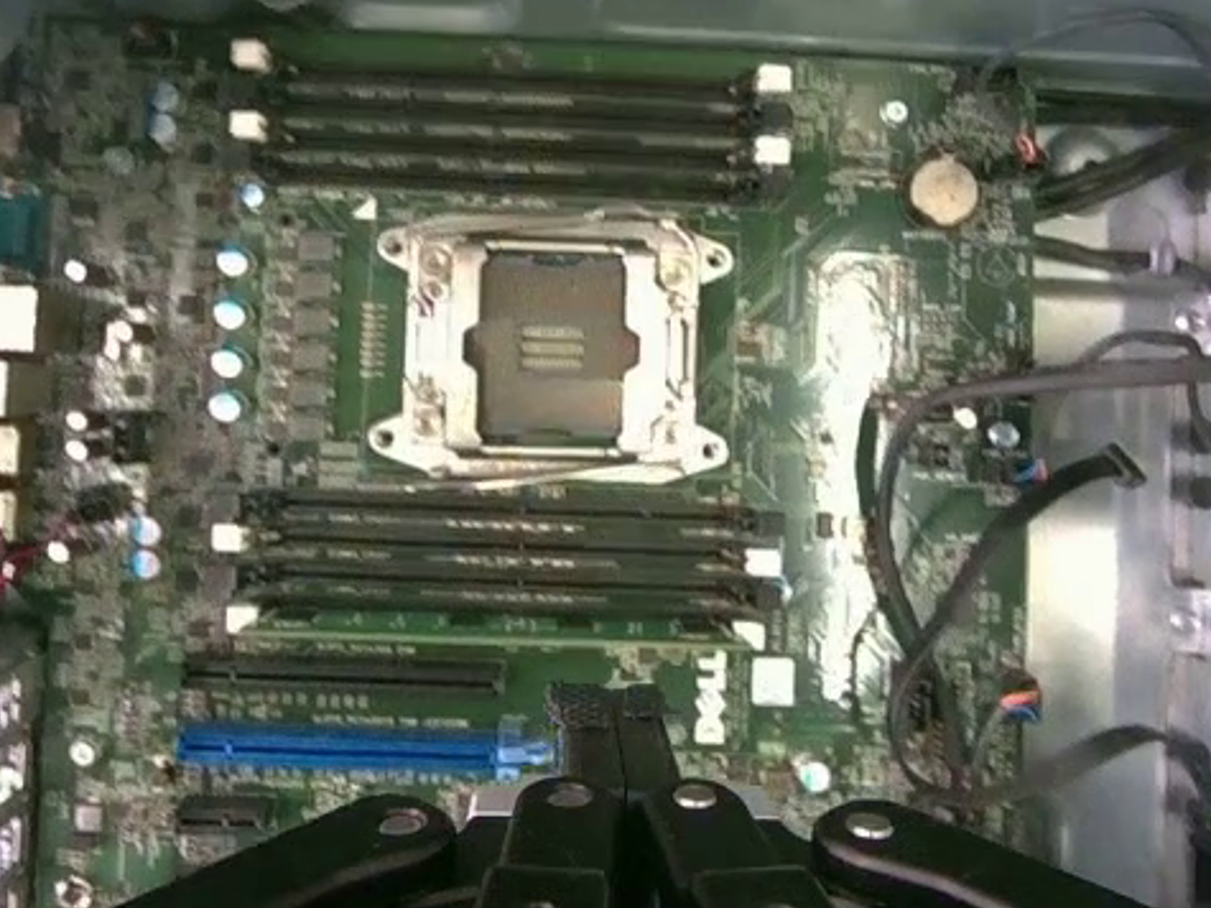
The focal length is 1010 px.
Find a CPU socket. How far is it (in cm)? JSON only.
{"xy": [549, 325], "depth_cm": 29.2}
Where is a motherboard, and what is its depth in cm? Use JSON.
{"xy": [457, 360], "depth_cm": 28.7}
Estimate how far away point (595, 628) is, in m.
0.289
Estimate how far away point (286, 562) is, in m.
0.286
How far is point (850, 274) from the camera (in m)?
0.298
